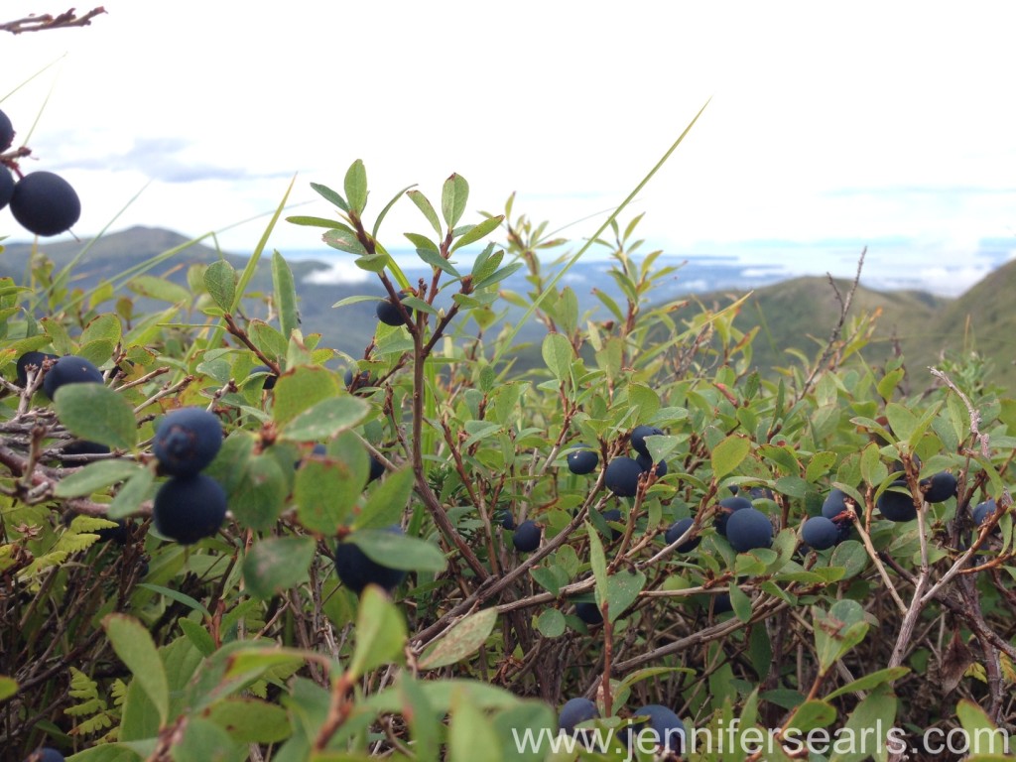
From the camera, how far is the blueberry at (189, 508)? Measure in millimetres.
about 123 mm

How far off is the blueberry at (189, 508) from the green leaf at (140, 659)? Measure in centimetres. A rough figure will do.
about 2 cm

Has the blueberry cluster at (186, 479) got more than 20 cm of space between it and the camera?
no

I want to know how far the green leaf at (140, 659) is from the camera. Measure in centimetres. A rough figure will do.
about 13 cm

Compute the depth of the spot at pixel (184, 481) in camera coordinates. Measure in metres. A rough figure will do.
about 0.12 m

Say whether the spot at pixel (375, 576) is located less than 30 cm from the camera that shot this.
yes

